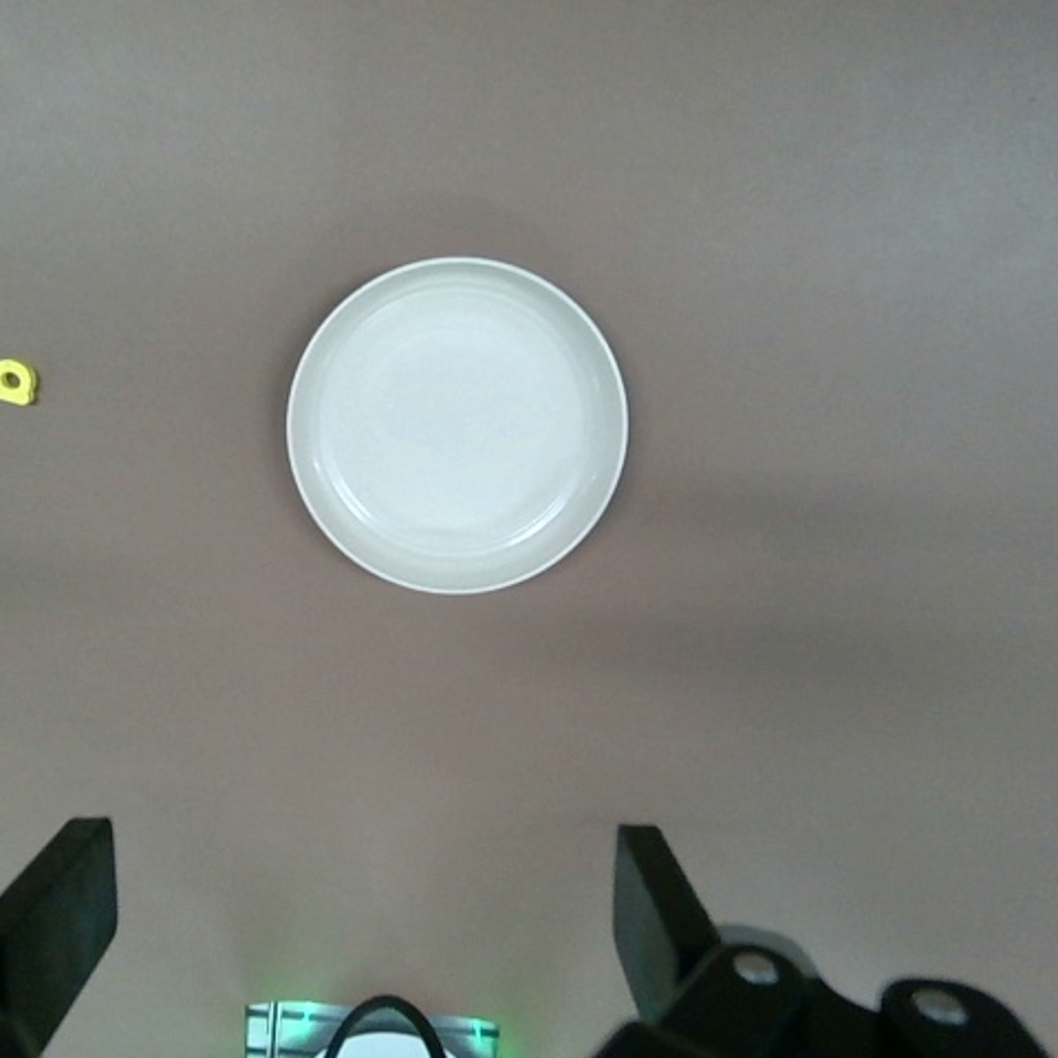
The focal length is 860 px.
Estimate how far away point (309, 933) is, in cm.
63.3
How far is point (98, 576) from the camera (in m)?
0.552
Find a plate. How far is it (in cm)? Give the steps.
Location: (459, 417)
Edge pixels: (287, 425), (627, 425)
Size in the image = 627 - 287 = 340 px
Actual size ~ 19.8 cm
Depth = focal length * actual size / size in the image = 860 * 19.8 / 340 = 50.1 cm
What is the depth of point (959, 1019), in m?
0.092
